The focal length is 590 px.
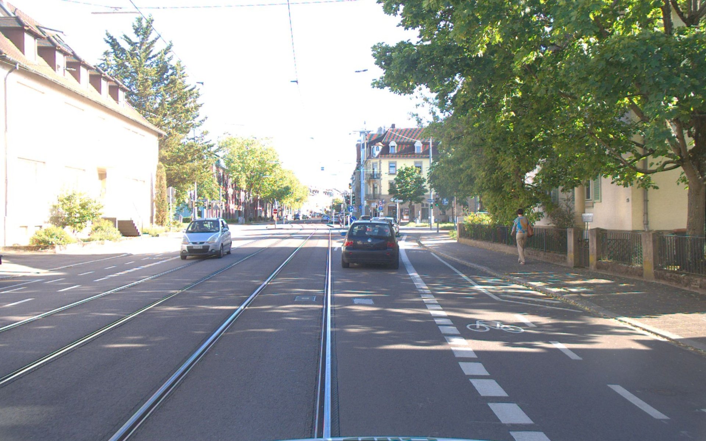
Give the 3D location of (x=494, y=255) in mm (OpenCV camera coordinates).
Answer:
(5103, 1384, 22335)

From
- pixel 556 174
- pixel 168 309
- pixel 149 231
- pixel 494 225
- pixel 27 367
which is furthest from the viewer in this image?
pixel 149 231

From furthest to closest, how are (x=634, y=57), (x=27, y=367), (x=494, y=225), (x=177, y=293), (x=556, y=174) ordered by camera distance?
(x=494, y=225) > (x=556, y=174) > (x=177, y=293) > (x=634, y=57) > (x=27, y=367)

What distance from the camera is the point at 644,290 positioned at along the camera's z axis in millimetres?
11772

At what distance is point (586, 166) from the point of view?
13.7 metres

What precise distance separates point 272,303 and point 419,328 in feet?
10.5

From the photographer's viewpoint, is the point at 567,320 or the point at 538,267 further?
the point at 538,267

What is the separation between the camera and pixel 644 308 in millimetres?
10228

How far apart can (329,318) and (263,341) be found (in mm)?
2004

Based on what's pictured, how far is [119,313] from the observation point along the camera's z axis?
9.80 m

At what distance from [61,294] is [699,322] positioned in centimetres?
1173

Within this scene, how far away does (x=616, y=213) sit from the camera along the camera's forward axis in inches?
756

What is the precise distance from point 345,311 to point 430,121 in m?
16.4

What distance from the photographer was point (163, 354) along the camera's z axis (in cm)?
671

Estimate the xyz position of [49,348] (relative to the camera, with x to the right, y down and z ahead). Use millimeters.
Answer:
(-3750, 1517, 7199)

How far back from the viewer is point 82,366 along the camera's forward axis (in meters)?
6.33

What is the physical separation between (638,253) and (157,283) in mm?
11529

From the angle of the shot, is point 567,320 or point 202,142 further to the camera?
point 202,142

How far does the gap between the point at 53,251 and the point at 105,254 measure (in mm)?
2189

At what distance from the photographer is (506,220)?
2426 cm

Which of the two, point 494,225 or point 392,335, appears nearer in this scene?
point 392,335

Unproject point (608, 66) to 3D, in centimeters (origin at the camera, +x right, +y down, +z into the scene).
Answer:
(369, -212, 878)

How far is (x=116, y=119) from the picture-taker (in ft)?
121
